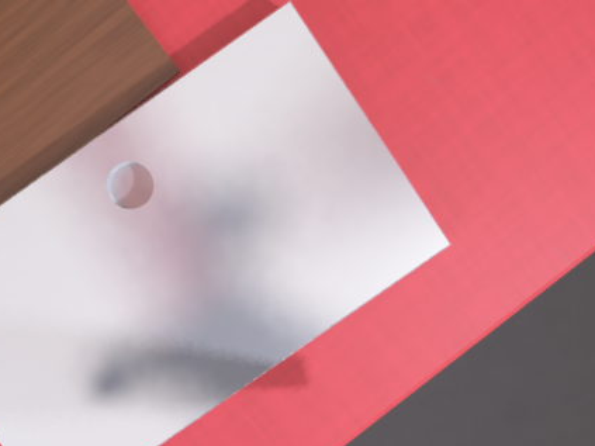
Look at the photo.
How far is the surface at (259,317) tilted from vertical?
around 90 degrees

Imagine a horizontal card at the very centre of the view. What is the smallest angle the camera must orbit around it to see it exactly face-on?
around 6 degrees

